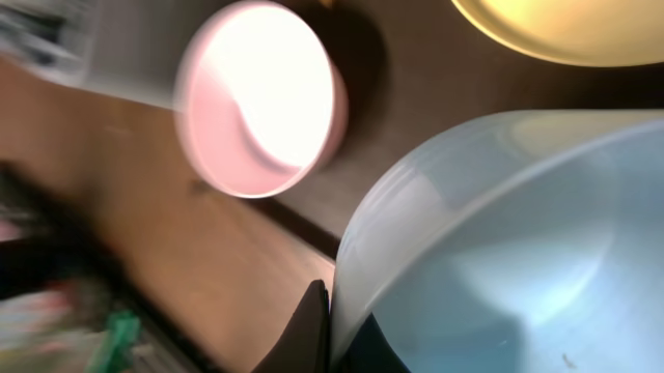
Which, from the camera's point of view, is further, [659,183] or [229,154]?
[229,154]

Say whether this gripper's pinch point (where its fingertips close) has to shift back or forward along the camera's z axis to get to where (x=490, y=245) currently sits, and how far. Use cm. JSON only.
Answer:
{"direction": "forward", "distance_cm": 2.1}

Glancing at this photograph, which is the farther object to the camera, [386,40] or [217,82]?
[217,82]

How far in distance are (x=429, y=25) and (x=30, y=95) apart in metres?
0.460

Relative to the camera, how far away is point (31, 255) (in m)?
0.362

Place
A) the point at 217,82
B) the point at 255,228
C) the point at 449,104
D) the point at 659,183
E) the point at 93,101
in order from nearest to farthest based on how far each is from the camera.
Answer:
the point at 659,183 → the point at 449,104 → the point at 217,82 → the point at 255,228 → the point at 93,101

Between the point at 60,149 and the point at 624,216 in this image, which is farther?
the point at 60,149

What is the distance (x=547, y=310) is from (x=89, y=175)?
41.8 centimetres

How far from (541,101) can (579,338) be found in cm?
12.1

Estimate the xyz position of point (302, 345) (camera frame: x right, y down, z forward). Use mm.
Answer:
(-5, 30, 63)

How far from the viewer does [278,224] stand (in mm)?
259

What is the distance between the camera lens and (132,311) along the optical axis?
34.0cm

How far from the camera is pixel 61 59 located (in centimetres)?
20.0

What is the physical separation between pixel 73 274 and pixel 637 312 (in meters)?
0.458

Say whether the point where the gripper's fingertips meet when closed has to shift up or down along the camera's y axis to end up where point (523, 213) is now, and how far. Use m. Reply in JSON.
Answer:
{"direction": "up", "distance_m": 0.025}

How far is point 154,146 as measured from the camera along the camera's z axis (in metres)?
0.313

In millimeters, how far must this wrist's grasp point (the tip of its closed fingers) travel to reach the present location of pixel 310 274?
161

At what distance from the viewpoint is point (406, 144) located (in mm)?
213

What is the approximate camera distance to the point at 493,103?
19.0cm

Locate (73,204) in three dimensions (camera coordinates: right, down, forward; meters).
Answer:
(-0.290, 0.022, 0.379)

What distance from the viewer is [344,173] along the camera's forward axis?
0.232 metres

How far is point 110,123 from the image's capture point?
0.338 meters

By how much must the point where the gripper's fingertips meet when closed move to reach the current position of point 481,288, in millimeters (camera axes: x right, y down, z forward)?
(56, 3, 28)

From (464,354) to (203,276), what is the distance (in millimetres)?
239

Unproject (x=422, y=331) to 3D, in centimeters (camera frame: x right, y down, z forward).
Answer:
(3.4, 5.3, 12.1)

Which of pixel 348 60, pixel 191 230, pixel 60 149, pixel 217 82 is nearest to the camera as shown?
pixel 348 60

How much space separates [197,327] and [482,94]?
11.85 inches
